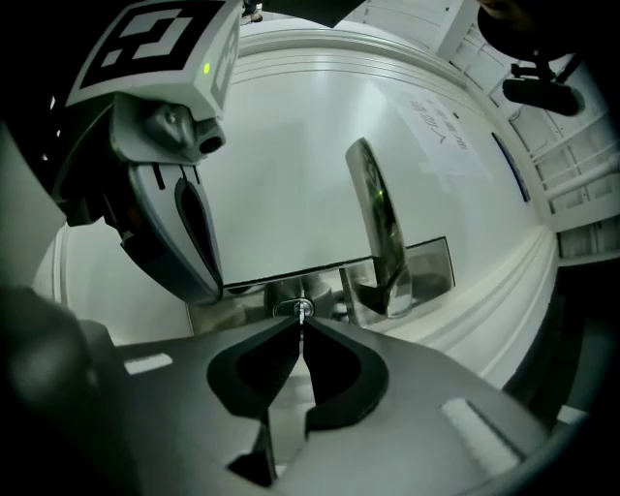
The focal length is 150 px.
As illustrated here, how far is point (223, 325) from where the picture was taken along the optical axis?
129 mm

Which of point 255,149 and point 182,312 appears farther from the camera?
point 255,149

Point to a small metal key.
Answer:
(302, 317)

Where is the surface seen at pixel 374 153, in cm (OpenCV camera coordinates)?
(9.0, -12.7, 17.2)

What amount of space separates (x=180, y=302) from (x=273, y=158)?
0.686ft

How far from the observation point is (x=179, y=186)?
2.76 inches

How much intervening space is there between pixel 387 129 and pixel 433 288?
0.798 ft

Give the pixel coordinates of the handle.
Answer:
(380, 228)

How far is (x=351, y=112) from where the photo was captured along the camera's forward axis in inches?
7.22

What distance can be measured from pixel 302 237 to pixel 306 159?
0.332 ft

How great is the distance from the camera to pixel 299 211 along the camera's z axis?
0.16m

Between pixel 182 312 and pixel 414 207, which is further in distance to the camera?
pixel 414 207

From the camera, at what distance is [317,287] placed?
0.447 ft

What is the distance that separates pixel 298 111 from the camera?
179mm

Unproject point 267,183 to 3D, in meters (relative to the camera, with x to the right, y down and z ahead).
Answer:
(-0.049, -0.074, 0.161)

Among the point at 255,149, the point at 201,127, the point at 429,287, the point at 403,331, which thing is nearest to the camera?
the point at 201,127

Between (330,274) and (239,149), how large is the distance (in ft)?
0.65

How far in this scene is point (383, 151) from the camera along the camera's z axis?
6.82 inches

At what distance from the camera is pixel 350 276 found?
13.8 centimetres
